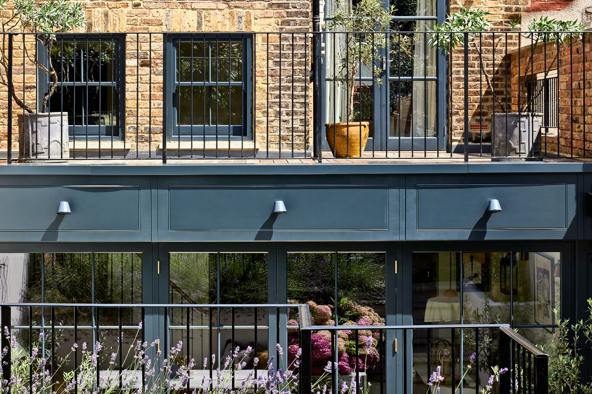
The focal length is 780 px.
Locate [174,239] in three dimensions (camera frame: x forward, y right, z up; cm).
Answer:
(573, -90, -31)

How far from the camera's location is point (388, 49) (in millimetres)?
6859

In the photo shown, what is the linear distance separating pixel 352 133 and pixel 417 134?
1.63 meters

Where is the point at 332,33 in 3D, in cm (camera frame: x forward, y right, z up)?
(579, 27, 122)

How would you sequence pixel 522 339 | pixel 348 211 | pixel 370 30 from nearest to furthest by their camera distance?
pixel 522 339
pixel 348 211
pixel 370 30

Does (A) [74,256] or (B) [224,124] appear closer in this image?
(A) [74,256]

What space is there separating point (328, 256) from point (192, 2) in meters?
3.12

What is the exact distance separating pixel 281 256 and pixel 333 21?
110 inches

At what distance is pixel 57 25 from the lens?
644 cm

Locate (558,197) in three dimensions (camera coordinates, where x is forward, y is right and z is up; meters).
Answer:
(5.83, 1.94, 0.00)

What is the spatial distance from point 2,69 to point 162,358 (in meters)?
3.34

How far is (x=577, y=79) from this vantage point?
21.5 ft

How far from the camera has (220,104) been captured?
773 cm

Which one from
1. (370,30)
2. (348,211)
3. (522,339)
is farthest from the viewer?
(370,30)

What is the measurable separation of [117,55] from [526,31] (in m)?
3.94

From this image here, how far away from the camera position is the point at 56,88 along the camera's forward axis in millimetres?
7508

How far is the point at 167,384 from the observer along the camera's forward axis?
15.4 feet

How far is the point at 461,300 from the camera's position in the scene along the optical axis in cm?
610

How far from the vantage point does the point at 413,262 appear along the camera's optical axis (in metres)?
6.03

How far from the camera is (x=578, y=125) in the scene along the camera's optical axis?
6464mm

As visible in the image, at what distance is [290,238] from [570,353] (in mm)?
2196

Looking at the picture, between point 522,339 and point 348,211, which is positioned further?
point 348,211

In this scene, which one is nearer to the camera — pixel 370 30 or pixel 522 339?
pixel 522 339
